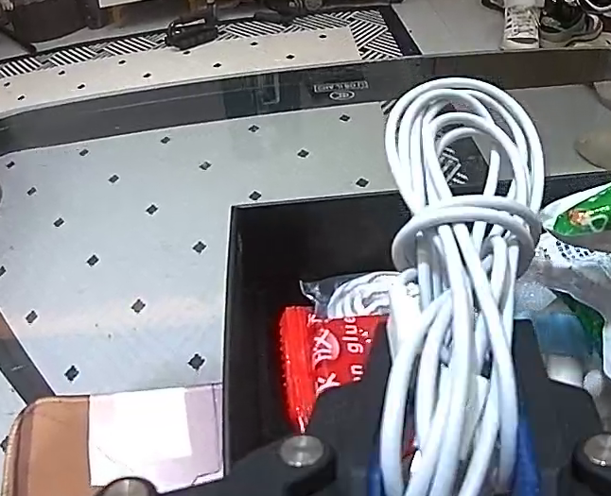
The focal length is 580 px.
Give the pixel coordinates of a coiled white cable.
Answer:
[465, 261]

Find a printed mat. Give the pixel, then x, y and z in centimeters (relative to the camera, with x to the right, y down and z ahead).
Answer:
[120, 440], at (-7.8, 7.8, 22.0)

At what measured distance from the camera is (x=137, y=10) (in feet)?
5.78

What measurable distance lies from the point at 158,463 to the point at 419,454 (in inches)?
6.17

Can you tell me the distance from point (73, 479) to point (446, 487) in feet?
0.59

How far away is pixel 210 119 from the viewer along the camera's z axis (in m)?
0.45

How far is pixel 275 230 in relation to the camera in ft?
0.67

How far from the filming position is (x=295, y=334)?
158 millimetres

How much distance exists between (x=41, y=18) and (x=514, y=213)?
6.565 feet

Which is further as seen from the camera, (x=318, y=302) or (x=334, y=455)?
(x=318, y=302)

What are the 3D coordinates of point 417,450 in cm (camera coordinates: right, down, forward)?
(1.6, 3.2, 8.6)

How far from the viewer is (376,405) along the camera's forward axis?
0.09 m

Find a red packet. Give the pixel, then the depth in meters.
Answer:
(328, 365), 0.146 meters

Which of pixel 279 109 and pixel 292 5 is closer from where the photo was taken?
pixel 279 109

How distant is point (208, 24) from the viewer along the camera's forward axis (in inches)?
63.04

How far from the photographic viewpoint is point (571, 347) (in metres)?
0.16

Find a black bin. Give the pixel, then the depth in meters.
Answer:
(248,317), 0.184 meters

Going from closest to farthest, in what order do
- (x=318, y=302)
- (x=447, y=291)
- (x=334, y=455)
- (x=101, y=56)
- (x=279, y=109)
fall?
(x=334, y=455) < (x=447, y=291) < (x=318, y=302) < (x=279, y=109) < (x=101, y=56)

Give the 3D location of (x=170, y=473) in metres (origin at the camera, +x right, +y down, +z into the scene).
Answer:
(-0.055, 0.086, 0.208)

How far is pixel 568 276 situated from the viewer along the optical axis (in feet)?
0.51

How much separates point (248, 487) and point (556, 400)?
4.9 centimetres
